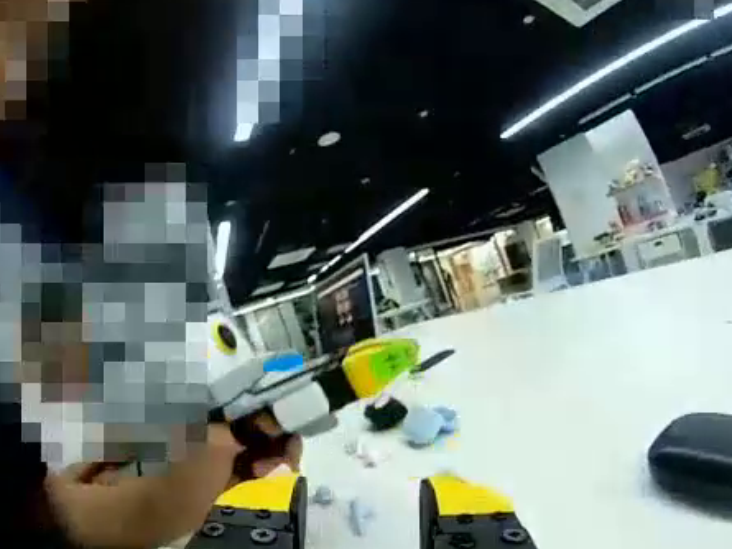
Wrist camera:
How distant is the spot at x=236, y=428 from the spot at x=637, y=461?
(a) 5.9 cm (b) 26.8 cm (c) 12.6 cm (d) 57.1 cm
b

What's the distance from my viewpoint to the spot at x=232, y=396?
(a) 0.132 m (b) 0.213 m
b

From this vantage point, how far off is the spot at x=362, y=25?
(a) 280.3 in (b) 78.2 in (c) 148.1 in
b

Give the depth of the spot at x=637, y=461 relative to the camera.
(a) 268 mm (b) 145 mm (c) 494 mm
b

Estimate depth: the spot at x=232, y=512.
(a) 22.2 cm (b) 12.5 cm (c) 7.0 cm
c

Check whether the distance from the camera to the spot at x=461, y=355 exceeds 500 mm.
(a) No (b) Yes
b

